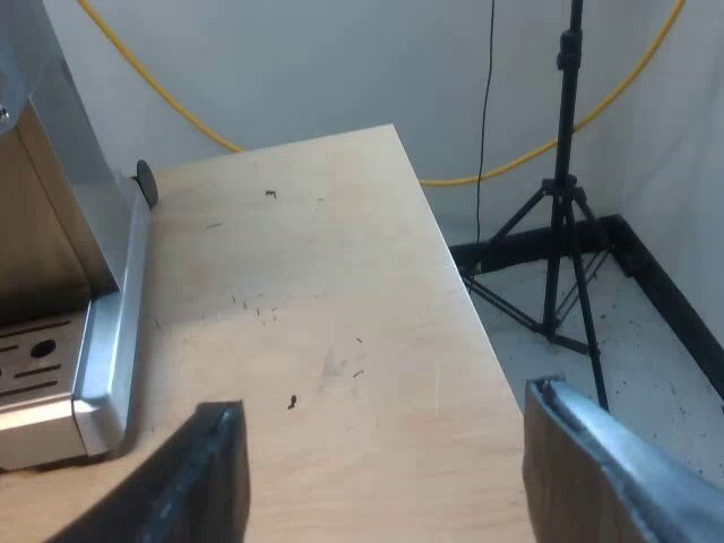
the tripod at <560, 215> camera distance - 1287 millimetres
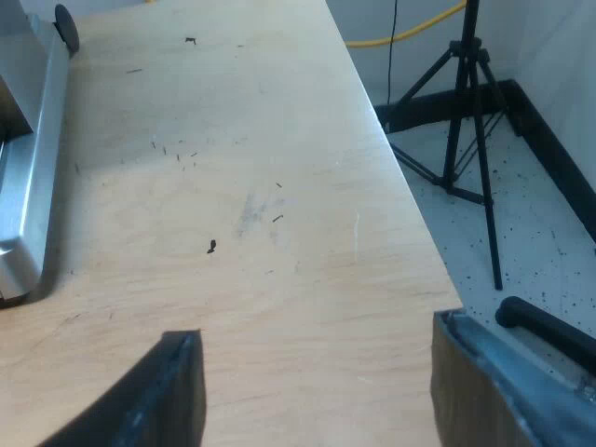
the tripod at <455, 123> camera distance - 1277 millimetres
